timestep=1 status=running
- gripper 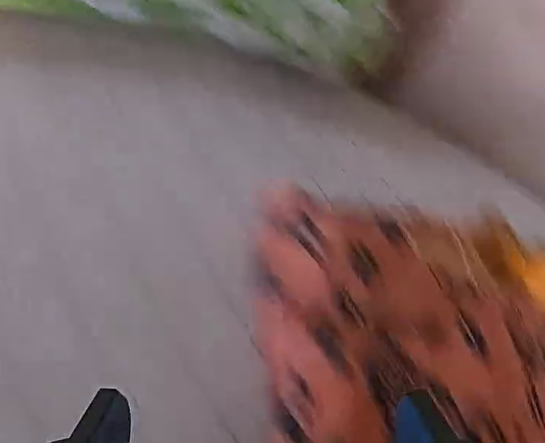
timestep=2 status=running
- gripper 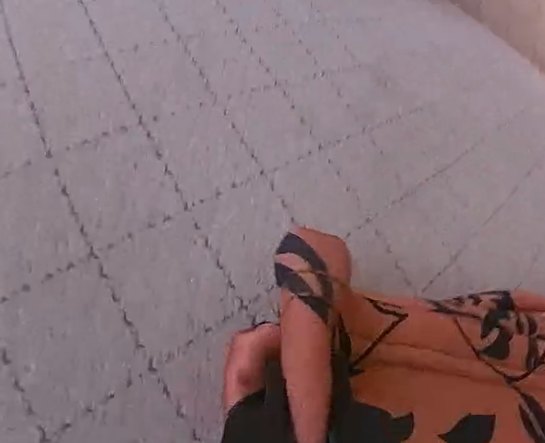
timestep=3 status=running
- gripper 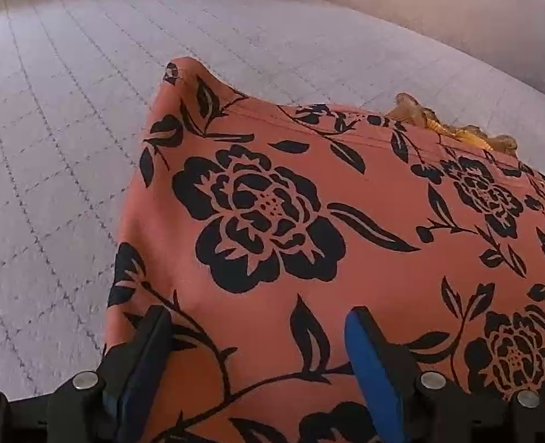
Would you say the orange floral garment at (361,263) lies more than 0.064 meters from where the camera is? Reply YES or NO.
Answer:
YES
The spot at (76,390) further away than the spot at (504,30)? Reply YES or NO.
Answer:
NO
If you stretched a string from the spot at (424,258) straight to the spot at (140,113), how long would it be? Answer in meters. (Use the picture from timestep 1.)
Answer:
0.194
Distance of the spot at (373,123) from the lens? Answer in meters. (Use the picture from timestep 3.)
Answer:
0.235
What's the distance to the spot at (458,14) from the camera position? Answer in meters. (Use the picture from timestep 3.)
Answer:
0.520
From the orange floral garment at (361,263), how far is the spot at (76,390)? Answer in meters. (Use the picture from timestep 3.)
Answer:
0.127
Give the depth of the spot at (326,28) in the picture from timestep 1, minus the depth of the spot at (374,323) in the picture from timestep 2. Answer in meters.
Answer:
0.202
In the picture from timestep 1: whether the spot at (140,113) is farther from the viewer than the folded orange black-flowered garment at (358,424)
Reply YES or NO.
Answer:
YES
